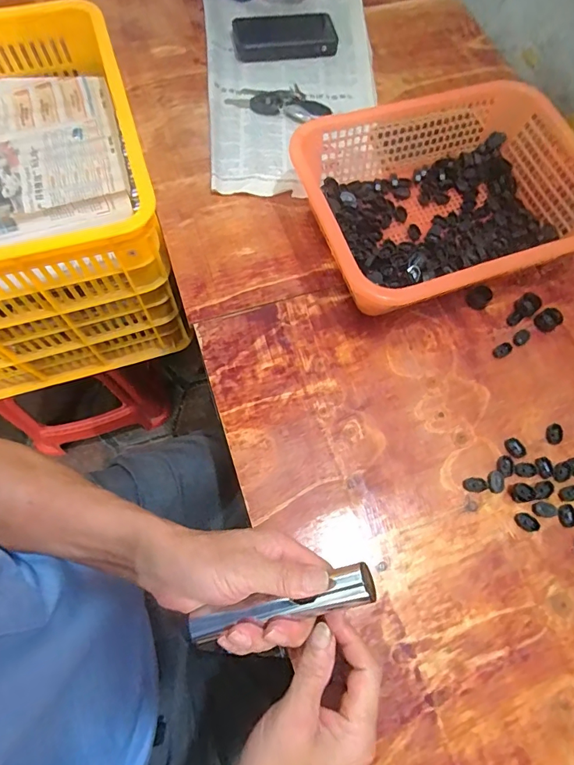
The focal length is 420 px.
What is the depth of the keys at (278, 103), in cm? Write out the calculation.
Endpoints: (236, 92), (331, 114)
Real span ≈ 14.5 cm
Span in the image = √((331 − 236)² + (114 − 92)²) = 98 px
Depth = focal length × real span / span in the image = 420 × 14.5 / 98 = 62.1 cm
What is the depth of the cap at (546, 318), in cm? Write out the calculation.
Endpoints: (537, 328), (559, 310)
Real span ≈ 3.5 cm
Span in the image = √((559 − 537)² + (328 − 310)²) = 28 px
Depth = focal length × real span / span in the image = 420 × 3.5 / 28 = 52.5 cm
